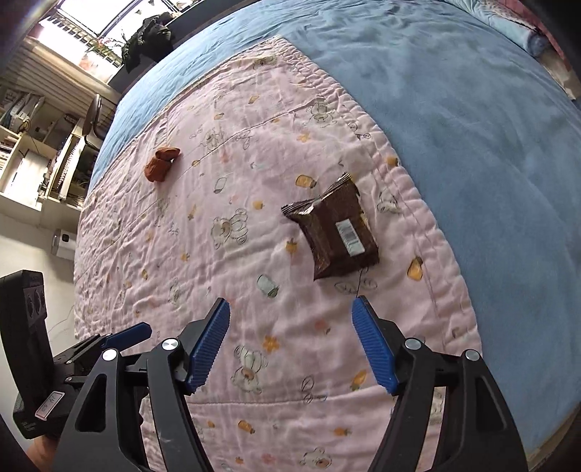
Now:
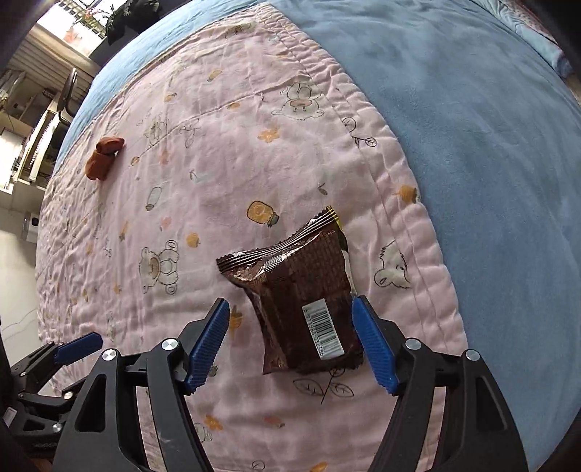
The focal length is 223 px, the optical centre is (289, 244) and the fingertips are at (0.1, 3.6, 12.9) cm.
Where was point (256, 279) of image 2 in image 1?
[308, 212]
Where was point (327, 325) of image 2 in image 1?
[352, 234]
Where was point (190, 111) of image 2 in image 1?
[240, 125]
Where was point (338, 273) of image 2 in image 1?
[355, 205]
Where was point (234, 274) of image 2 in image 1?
[294, 213]
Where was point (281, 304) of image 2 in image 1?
[324, 224]
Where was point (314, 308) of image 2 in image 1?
[343, 224]
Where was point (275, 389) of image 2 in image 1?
[322, 294]
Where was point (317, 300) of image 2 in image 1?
[344, 219]
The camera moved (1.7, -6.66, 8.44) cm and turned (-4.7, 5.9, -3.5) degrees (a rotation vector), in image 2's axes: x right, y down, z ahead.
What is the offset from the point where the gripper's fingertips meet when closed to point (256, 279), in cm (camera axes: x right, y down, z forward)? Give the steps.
In image 1: (308, 212)
Lens distortion: small
With the camera's turn undone = (308, 212) rotated by (4.7, -5.9, 3.5) degrees = (288, 194)
Parallax in y = 194 - 279 = -85 px
Pixels from centre = 194 - 244 = -50 px
Depth = (focal length * move down - pixels from centre * move ahead) / parallax = (223 * (-6.66) - (-50) * 8.44) / (-85) = (-1485.18 - (-422)) / (-85) = -1063.18 / (-85) = 12.5 cm
Right of the camera = (x - centre x) * depth / focal length = (256 - 289) * 12.5 / 223 = -1.8 cm
Down from the camera = (y - centre y) * depth / focal length = (279 - 244) * 12.5 / 223 = 2.0 cm
From the fingertips = (right, down, depth) - fingertips = (-1.8, 2.0, 12.5) - (0.1, 3.6, 12.9) = (-1.9, -1.6, -0.4) cm
Between the fingers? maybe
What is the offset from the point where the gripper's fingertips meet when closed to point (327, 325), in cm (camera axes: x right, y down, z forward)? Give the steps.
In image 1: (352, 234)
Lens distortion: small
With the camera's turn undone = (352, 234) rotated by (4.7, -5.9, 3.5) degrees = (329, 219)
Parallax in y = 219 - 325 = -106 px
Pixels from centre = 219 - 244 = -25 px
Depth = (focal length * move down - pixels from centre * move ahead) / parallax = (223 * (-6.66) - (-25) * 8.44) / (-106) = (-1485.18 - (-211)) / (-106) = -1274.18 / (-106) = 12.0 cm
Right of the camera ≈ 2.2 cm
Down from the camera ≈ 4.7 cm
From the fingertips = (right, down, depth) - fingertips = (2.2, 4.7, 12.0) - (0.1, 3.6, 12.9) = (2.1, 1.1, -0.9) cm
Between the fingers? maybe
